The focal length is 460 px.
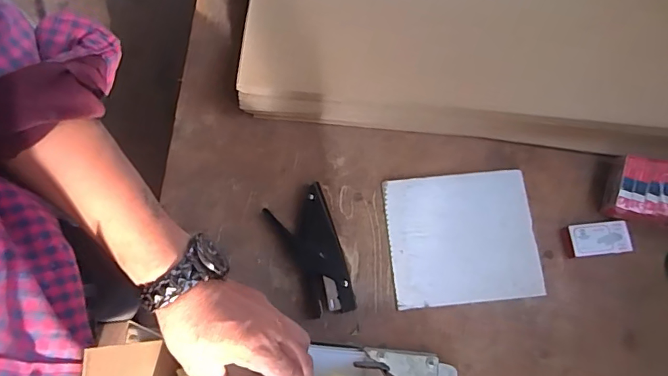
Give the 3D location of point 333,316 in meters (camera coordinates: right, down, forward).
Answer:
(0.000, 0.148, 0.535)

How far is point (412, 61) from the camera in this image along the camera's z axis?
547 millimetres

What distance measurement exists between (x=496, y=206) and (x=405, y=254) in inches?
5.10

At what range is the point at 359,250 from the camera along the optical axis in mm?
557

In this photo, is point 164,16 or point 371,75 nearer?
point 371,75

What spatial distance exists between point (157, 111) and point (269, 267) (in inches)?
39.44

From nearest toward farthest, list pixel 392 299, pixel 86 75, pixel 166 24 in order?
pixel 86 75, pixel 392 299, pixel 166 24

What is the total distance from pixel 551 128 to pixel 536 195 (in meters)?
0.09

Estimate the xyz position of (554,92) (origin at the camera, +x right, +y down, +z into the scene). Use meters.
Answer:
(0.252, -0.109, 0.529)

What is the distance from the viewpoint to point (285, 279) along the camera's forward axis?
548 millimetres

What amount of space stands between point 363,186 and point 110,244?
31.4 cm

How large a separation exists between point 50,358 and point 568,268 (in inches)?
20.74

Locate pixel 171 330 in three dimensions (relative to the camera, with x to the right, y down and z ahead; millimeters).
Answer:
(-121, 106, 344)

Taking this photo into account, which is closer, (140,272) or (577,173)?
(140,272)

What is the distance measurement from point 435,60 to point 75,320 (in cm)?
44.8

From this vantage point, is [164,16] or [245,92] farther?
[164,16]

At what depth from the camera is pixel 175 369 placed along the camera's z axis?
402 mm

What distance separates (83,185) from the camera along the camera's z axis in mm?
330

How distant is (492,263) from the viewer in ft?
1.82

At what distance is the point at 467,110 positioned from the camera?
0.53 meters

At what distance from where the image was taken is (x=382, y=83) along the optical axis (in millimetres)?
537

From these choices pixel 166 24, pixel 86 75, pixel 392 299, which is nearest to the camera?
pixel 86 75

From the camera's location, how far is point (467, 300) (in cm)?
53.8
